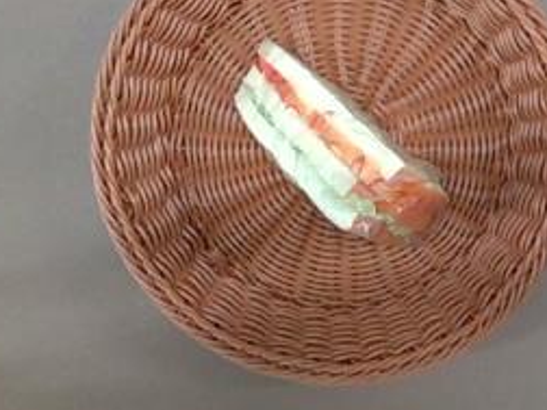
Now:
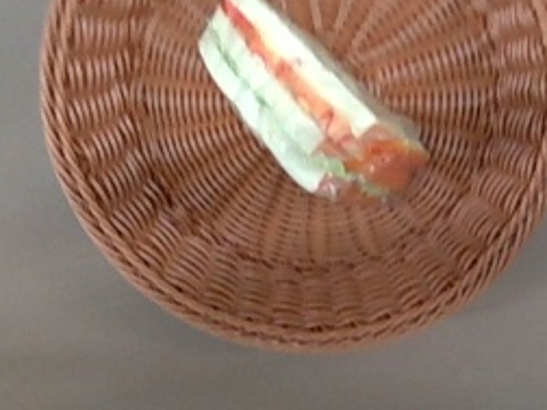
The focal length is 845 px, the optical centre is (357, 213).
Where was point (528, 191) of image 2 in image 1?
[542, 230]
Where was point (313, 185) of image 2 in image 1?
[348, 224]
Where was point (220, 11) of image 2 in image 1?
[255, 69]
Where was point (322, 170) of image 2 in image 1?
[355, 210]
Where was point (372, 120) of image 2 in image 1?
[399, 164]
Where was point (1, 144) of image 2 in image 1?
[48, 193]
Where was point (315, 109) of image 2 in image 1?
[347, 155]
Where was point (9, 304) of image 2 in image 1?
[53, 345]
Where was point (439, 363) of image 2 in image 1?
[460, 395]
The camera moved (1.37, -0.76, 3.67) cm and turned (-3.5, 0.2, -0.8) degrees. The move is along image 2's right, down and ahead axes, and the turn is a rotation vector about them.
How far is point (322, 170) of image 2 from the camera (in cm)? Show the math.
In image 1: (355, 210)
Lens distortion: small
Without the rotation = (355, 210) rotated by (3.5, -0.2, 0.8) degrees = (352, 158)
Shift in x = 352 − 322 = 30 px
Pixels from centre = 352 − 357 = -5 px
Depth = (focal length × move right − pixels from centre × move ahead) ÷ shift = (845 × 1.37 − (-5) × 3.67) ÷ 30 = (1157.65 − (-18.35)) ÷ 30 = 1176 ÷ 30 = 39.2 cm
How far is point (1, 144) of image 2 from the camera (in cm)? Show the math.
In image 1: (48, 193)
Lens distortion: small
Without the rotation = (48, 193) rotated by (3.5, -0.2, 0.8) degrees = (44, 137)
Shift in x = 44 − 1 = 43 px
Pixels from centre = 44 − 357 = -313 px
Depth = (focal length × move right − pixels from centre × move ahead) ÷ shift = (845 × 1.37 − (-313) × 3.67) ÷ 43 = (1157.65 − (-1148.71)) ÷ 43 = 2306.36 ÷ 43 = 53.6 cm
